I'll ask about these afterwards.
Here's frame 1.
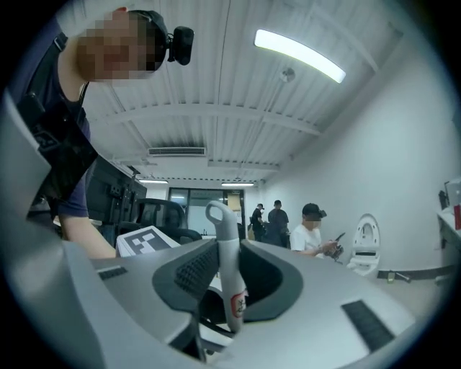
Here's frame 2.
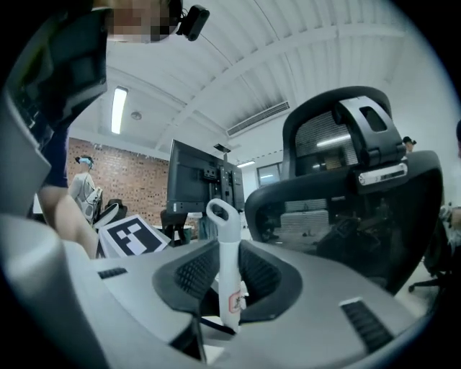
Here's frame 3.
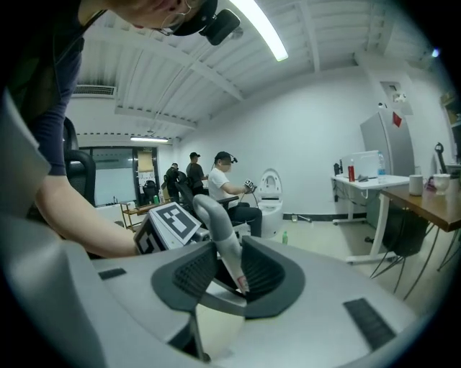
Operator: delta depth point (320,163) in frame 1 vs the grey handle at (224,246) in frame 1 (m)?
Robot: 1.79 m
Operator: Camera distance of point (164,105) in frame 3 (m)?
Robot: 2.08 m
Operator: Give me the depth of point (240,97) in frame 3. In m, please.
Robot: 2.07 m
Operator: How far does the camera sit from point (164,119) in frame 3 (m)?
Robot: 2.45 m
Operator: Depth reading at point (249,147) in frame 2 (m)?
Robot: 3.37 m
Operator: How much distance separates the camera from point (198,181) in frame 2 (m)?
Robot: 1.08 m
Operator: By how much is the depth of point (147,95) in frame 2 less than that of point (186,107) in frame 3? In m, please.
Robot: 1.09 m
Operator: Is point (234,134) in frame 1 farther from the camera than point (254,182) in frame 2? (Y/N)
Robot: N
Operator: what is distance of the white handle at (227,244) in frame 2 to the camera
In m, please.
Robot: 0.09 m
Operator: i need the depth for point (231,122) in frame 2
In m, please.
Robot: 2.35 m
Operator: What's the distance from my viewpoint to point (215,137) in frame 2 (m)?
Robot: 2.88 m
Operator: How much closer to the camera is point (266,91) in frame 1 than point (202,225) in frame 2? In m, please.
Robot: 0.49 m
